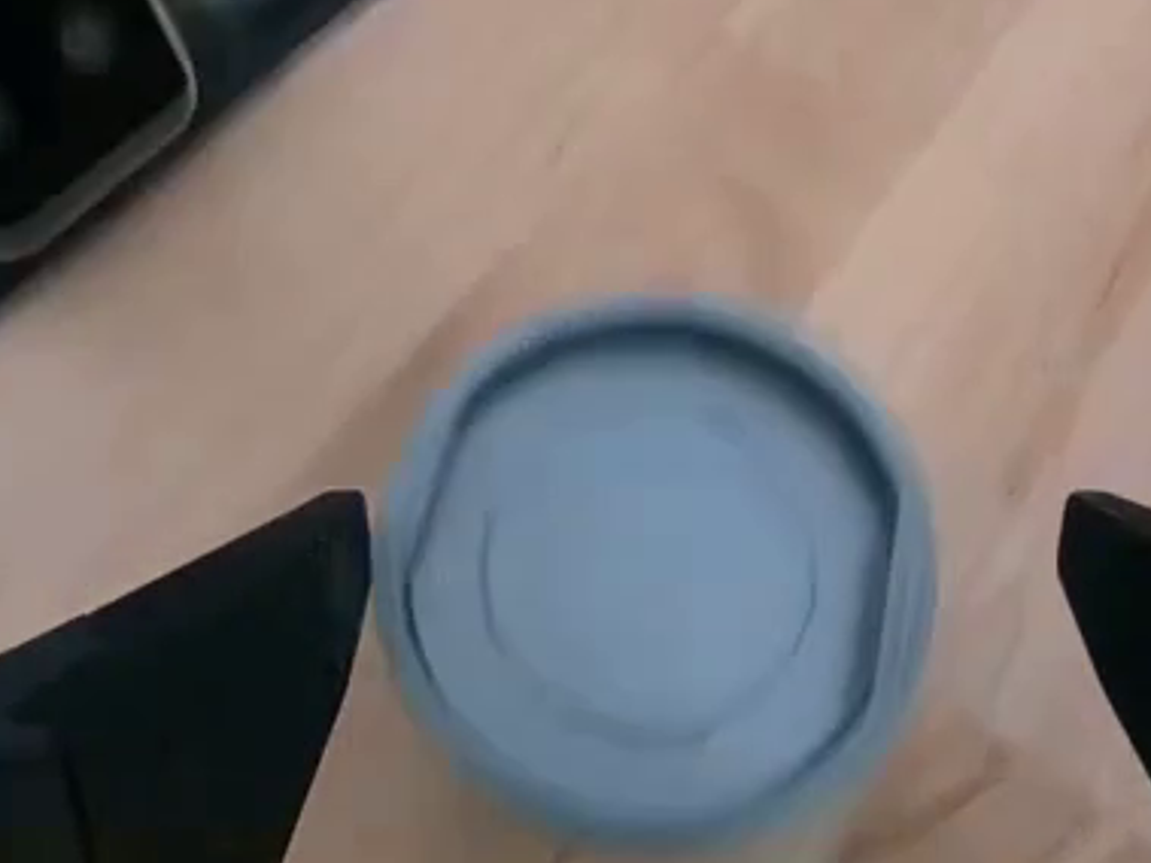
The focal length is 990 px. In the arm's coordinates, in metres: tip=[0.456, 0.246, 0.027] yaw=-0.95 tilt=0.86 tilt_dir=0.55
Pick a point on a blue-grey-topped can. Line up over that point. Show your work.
Blue-grey-topped can: pixel (654, 551)
Where the gripper would land: (728, 540)
Gap right in the image ≈ -0.008 m
Gap up in the image ≈ -0.001 m
Image right, in the arm's axes = (cos(yaw), sin(yaw)) = (cos(-0.95), sin(-0.95)) = (0.582, -0.813)
Image up, in the arm's axes = (-sin(yaw), cos(yaw)) = (0.813, 0.582)
Move = gap right × image right + gap up × image up = -0.008 × (0.582, -0.813) + (-0.001) × (0.813, 0.582) = (-0.005, 0.006) m
New position = tip + move = (0.456, 0.246) + (-0.005, 0.006) = (0.451, 0.252) m
Distance to move = √((-0.005)² + 0.006²) = 0.008 m
Lined up already (within 0.02 m)? 0.008 < 0.02, so yes
